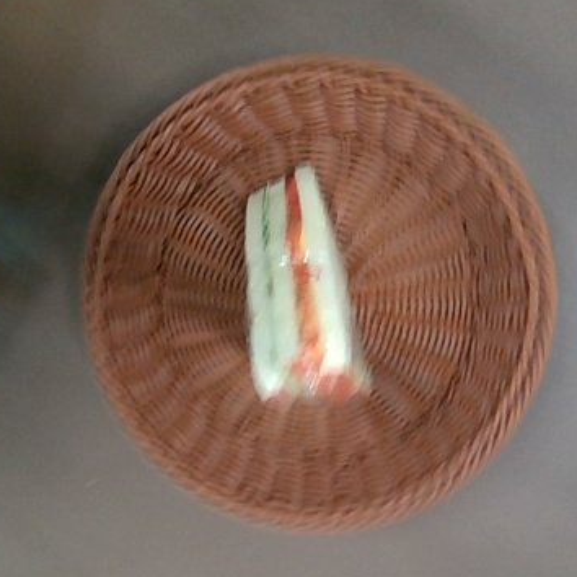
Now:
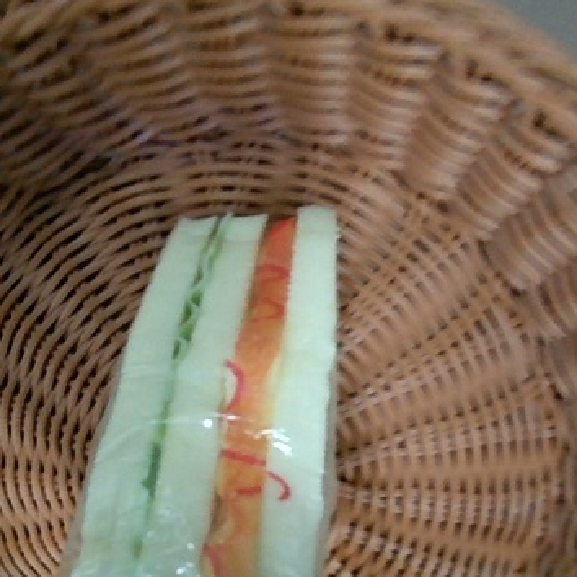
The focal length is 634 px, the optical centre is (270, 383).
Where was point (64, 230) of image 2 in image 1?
[194, 223]
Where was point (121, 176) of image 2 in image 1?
[209, 188]
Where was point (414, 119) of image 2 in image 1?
[324, 109]
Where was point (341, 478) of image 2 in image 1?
[364, 286]
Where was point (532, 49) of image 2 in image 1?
[355, 66]
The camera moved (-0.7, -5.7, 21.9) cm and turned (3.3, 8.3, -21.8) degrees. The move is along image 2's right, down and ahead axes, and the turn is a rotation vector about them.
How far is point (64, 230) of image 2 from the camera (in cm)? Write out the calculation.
Same point in image 1: (194, 223)
Lens distortion: small
With the camera's turn undone = (194, 223) rotated by (-3.3, -8.3, 21.8) degrees = (162, 223)
Disparity in x = 162 - 64 = 98 px
Pixels from centre = 162 - 270 = -108 px
Depth = (focal length * move right - pixels from centre * move ahead) / disparity = (634 * (-0.7) - (-108) * 21.9) / 98 = (-443.8 - (-2365.2)) / 98 = 1921.4 / 98 = 19.6 cm
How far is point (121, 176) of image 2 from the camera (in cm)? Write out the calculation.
Same point in image 1: (209, 188)
Lens distortion: small
With the camera's turn undone = (209, 188) rotated by (-3.3, -8.3, 21.8) degrees = (189, 198)
Disparity in x = 189 - 121 = 68 px
Pixels from centre = 189 - 270 = -81 px
Depth = (focal length * move right - pixels from centre * move ahead) / disparity = (634 * (-0.7) - (-81) * 21.9) / 68 = (-443.8 - (-1773.9)) / 68 = 1330.1 / 68 = 19.6 cm
